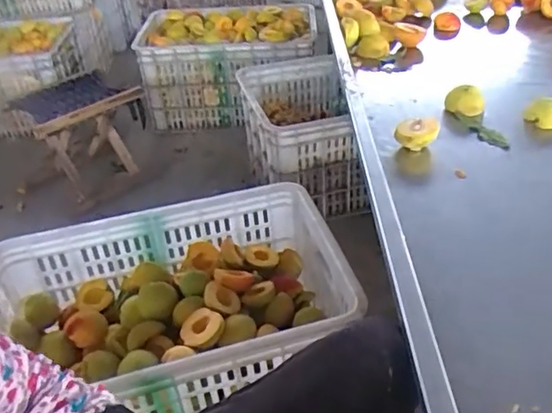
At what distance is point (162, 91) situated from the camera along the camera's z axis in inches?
65.66

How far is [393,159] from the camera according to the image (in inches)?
32.30

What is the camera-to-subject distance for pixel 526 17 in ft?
4.194

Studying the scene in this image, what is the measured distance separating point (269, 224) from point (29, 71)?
1053 mm

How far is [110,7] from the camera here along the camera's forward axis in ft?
7.955

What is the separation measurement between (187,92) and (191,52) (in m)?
0.129

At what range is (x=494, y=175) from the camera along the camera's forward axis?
764 mm

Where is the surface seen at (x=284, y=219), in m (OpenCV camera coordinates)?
(0.015, 0.024, 1.005)

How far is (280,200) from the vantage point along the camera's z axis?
994 millimetres

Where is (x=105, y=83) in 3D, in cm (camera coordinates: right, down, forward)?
(-46.8, -33.6, 154.8)

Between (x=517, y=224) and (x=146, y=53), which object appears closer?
(x=517, y=224)

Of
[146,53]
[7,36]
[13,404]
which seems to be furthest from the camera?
[7,36]

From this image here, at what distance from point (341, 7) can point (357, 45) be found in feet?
0.551

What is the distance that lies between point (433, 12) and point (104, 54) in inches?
43.98

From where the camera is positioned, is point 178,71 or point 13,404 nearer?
point 13,404

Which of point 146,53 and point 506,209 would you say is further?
point 146,53

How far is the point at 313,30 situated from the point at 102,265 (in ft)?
3.198

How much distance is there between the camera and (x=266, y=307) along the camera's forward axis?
0.916 metres

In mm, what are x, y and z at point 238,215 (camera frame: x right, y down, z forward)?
(-66, 15, 987)

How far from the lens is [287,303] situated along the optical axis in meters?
0.918

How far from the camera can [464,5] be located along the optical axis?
4.267 feet

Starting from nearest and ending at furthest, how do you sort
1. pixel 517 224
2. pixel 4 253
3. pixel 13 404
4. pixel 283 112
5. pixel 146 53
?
pixel 13 404 → pixel 517 224 → pixel 4 253 → pixel 283 112 → pixel 146 53

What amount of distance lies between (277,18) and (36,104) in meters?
0.779
